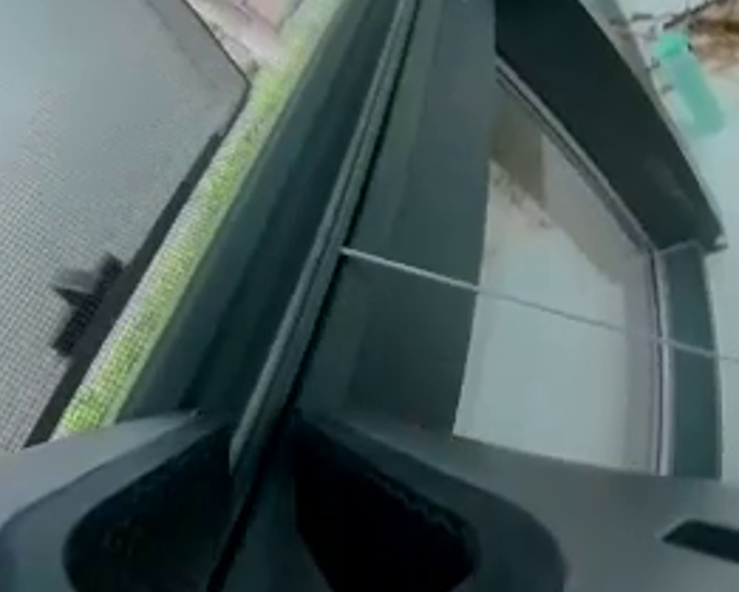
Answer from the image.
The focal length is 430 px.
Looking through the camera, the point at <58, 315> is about 36.4 centimetres away.
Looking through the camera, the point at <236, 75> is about 53.0 centimetres away.
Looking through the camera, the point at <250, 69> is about 54.2 centimetres away.
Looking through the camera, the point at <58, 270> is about 36.2 centimetres away.
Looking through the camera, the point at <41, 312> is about 34.9 centimetres away.
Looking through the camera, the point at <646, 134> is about 55.3 centimetres away.
